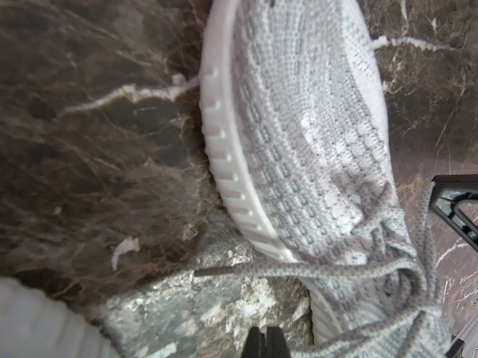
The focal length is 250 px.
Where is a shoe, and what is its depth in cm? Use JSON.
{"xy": [294, 127], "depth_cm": 9.0}
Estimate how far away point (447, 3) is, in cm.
18.9
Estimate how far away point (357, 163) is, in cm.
10.9
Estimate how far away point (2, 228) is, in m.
0.072
